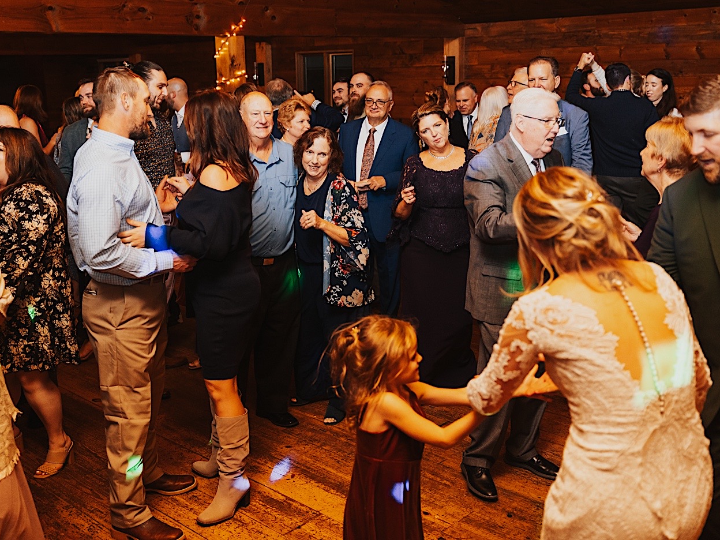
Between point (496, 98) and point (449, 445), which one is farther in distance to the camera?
point (496, 98)

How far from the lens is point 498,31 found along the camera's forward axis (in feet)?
27.7

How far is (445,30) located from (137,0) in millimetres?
3906

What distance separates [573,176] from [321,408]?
2583 millimetres

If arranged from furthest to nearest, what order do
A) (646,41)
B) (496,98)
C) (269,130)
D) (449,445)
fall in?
1. (646,41)
2. (496,98)
3. (269,130)
4. (449,445)

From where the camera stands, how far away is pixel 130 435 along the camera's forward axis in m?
2.69

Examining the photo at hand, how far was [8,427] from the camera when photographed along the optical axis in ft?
7.13

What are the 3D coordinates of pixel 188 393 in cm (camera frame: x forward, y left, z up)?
(412, 94, -68)

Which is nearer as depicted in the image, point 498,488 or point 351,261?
point 498,488

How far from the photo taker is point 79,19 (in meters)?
5.39

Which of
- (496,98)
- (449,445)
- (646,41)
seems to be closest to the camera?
(449,445)

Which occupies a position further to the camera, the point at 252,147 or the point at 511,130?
the point at 252,147

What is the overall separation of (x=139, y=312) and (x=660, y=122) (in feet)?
6.49

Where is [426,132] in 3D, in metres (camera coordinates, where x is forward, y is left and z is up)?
(3.61, -0.32, 0.65)

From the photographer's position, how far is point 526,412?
10.6 ft

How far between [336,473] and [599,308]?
6.34ft

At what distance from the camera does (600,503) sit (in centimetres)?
162

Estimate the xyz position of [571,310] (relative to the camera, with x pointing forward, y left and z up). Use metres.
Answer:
(1.57, -0.44, -0.08)

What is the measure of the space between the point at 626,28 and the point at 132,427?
6645 millimetres

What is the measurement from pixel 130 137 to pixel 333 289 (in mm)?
1420

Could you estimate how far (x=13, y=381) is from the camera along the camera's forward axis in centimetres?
326

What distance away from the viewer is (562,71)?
7.97 metres

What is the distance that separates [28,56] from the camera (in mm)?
11283
